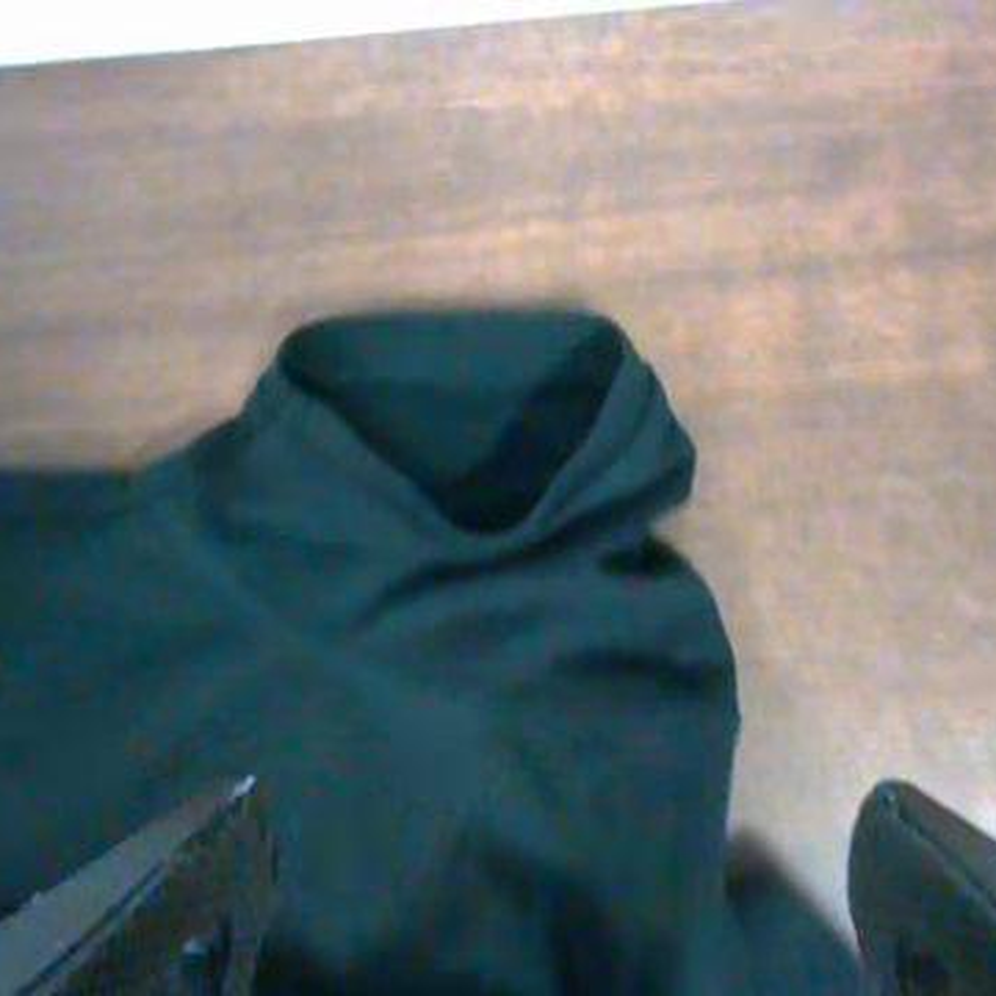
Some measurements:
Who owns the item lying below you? I can't tell from the photo.
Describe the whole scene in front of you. A dark, blue-green garment with a high collar lies loosely on a brown wood-grain surface. My two dark gripper fingers are visible at the lower left and lower right corners. A bright white area shows beyond the edge of the surface at the top left.
Quick one: is the clothes @ x=485, y=554 leftward of the tool tip? Yes.
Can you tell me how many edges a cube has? A cube has twelve edges.
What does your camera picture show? It shows a dark garment with its collar open, lying on a wooden-looking surface between my gripper fingers.
How far forward, along the gripper's axis, is the clothes @ x=485, y=554 from the tips of the jaws (centimeters)? Digits only. 17.2
